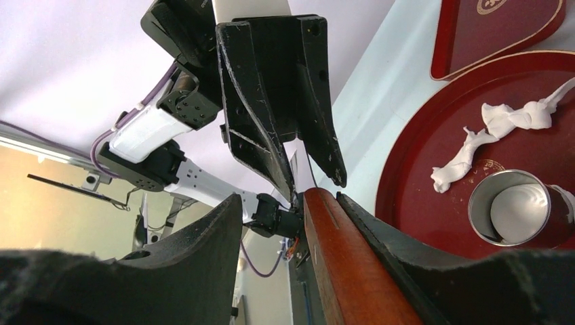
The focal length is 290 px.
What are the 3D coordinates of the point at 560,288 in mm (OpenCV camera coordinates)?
(30, 14, 32)

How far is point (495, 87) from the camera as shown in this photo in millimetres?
353

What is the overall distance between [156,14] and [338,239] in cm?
25.1

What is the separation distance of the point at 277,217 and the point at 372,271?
62.8 centimetres

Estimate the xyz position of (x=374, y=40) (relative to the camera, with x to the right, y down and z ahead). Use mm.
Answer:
(209, -304, 715)

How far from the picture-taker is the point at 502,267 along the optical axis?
0.115ft

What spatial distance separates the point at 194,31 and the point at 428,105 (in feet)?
1.083

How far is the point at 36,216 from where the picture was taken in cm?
142.6

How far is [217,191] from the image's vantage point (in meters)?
0.619

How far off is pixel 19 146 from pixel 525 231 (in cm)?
116.1

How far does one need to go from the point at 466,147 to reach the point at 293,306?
48.0 centimetres

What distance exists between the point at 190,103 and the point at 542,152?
0.362 meters

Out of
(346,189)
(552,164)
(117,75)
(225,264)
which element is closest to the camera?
(225,264)

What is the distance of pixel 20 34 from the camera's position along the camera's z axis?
2.328 ft

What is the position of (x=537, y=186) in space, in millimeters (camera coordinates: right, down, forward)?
(225, 21, 263)

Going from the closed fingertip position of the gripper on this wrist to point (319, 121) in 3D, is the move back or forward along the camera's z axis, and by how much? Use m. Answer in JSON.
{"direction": "forward", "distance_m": 0.059}

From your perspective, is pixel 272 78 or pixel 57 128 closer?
pixel 272 78

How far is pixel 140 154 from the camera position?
46.8 centimetres

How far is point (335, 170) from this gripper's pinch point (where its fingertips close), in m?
0.060

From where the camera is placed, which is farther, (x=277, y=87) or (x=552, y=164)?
(x=552, y=164)

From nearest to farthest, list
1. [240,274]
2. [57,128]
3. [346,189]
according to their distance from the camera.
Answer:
[346,189] → [57,128] → [240,274]

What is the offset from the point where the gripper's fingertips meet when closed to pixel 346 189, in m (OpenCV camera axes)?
(0.117, 0.036, 0.449)

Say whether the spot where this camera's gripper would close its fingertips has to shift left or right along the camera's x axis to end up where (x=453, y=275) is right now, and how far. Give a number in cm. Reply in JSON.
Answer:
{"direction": "right", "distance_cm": 2.6}

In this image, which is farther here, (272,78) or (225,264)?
(272,78)

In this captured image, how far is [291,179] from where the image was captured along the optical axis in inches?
7.24

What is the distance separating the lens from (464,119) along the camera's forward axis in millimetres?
379

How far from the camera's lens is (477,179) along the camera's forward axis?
33.1cm
